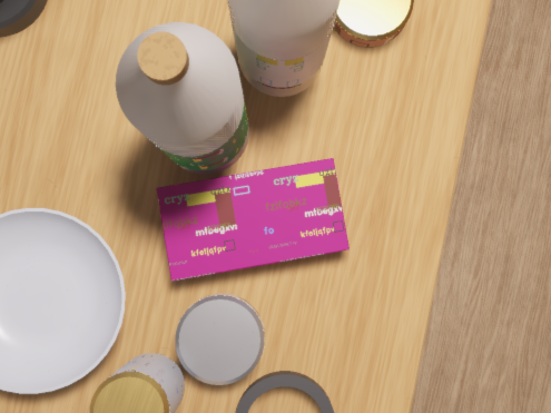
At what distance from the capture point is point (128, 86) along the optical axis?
53.3 centimetres

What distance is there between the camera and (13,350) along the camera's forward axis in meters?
0.769

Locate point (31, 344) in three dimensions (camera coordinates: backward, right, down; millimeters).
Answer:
(-774, -237, 134)

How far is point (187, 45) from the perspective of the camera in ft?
1.679

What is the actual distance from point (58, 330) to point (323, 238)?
0.274 metres

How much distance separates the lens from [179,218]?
0.746 metres

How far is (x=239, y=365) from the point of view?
74.3 cm

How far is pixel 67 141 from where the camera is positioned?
789 millimetres

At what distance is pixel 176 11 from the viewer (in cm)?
79.6

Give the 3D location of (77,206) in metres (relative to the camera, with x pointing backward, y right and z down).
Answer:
(-0.785, -0.197, 0.000)

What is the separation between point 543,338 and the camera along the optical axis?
163.7 cm

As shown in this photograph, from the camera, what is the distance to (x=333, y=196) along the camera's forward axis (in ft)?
2.454

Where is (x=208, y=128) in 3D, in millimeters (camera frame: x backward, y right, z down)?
(-549, -47, -55)

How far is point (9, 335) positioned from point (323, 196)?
0.334 meters

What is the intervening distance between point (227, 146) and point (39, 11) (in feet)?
0.900
